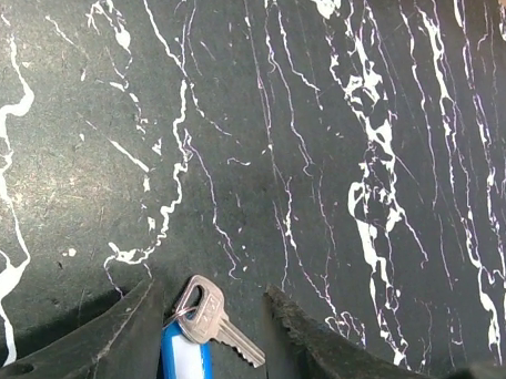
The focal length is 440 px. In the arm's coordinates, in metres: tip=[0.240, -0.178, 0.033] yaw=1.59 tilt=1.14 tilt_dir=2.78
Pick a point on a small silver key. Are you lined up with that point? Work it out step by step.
Small silver key: pixel (209, 323)
Going straight down, the gripper lands at: (180, 293)
Offset right in the image ≈ 0.011 m
Offset up in the image ≈ -0.011 m
Image right, in the arm's axes = (cos(yaw), sin(yaw)) = (cos(1.59), sin(1.59)) = (-0.019, 1.000)
Image up, in the arm's axes = (-sin(yaw), cos(yaw)) = (-1.000, -0.019)
Move = offset right × image right + offset up × image up = 0.011 × (-0.019, 1.000) + (-0.011) × (-1.000, -0.019) = (0.011, 0.011) m
New position = tip + move = (0.240, -0.178) + (0.011, 0.011) = (0.251, -0.167) m
Length of the move = √(0.011² + 0.011²) = 0.016 m
Lined up (within 0.02 m)? 0.016 < 0.02, so yes
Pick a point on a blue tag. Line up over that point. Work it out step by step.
Blue tag: pixel (186, 365)
Going straight down, the gripper lands at: (180, 293)
Offset right in the image ≈ 0.002 m
Offset up in the image ≈ -0.026 m
Image right, in the arm's axes = (cos(yaw), sin(yaw)) = (cos(1.59), sin(1.59)) = (-0.019, 1.000)
Image up, in the arm's axes = (-sin(yaw), cos(yaw)) = (-1.000, -0.019)
Move = offset right × image right + offset up × image up = 0.002 × (-0.019, 1.000) + (-0.026) × (-1.000, -0.019) = (0.026, 0.002) m
New position = tip + move = (0.240, -0.178) + (0.026, 0.002) = (0.266, -0.176) m
Length of the move = √(0.026² + 0.002²) = 0.026 m
Lined up to begin with (within 0.02 m)? 0.026 ≥ 0.02, so no
